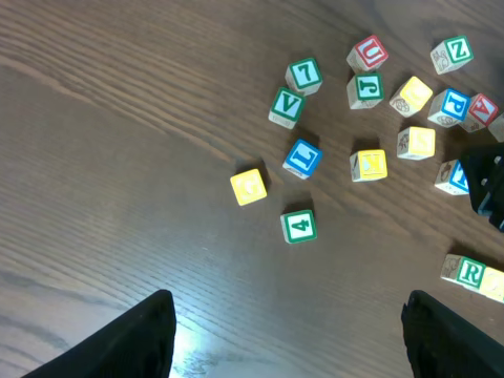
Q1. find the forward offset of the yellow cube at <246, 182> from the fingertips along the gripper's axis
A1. 24.5 centimetres

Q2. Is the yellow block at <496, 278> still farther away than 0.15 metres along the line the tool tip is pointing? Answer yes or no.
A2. yes

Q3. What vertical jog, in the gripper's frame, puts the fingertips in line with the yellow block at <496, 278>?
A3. 18.0 centimetres down

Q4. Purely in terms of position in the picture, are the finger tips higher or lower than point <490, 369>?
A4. higher

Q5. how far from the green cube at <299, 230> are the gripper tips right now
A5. 25.6 centimetres

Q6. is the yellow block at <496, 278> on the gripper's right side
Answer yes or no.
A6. yes

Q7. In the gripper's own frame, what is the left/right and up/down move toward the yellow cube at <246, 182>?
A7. 4.1 centimetres left, 7.4 centimetres down

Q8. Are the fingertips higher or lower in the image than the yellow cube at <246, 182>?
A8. lower

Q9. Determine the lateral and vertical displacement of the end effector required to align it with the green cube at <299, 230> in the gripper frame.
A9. 1.3 centimetres right, 12.0 centimetres down

